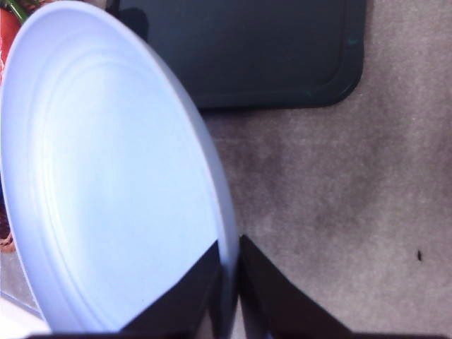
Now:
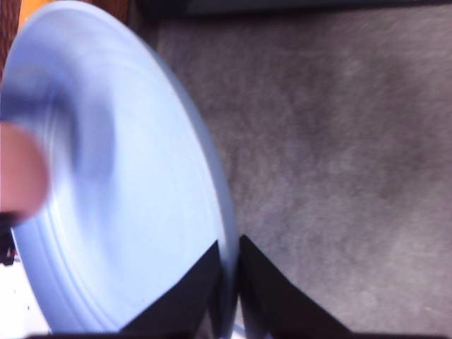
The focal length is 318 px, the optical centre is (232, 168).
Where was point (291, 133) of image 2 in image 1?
hidden
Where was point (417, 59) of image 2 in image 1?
[307, 145]
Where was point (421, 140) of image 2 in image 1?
[318, 205]
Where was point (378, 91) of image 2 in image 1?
[284, 169]
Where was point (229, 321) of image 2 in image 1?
on the gripper
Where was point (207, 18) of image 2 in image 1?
hidden
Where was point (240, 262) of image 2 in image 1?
on the gripper
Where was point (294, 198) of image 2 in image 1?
hidden
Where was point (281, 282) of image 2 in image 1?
on the gripper
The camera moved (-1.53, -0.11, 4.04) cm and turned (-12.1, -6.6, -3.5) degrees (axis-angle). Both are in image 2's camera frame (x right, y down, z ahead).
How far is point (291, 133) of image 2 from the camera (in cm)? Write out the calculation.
Same point in image 1: hidden, so can't triangulate
Depth by eye ≈ 20.3 cm
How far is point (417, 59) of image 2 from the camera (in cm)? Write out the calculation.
Same point in image 1: (307, 145)
Lens distortion: small
With the camera's turn undone = (307, 145) rotated by (12.1, 6.6, 3.5) degrees = (354, 79)
Disparity in x = 354 − 417 = -63 px
Pixels from centre = 354 − 232 = 122 px
Depth = (focal length × move right − pixels from centre × move ahead) ÷ disparity = (318 × (-1.53) − 122 × 4.04) ÷ (-63) = (-486.54 − 492.88) ÷ (-63) = -979.42 ÷ (-63) = 15.5 cm
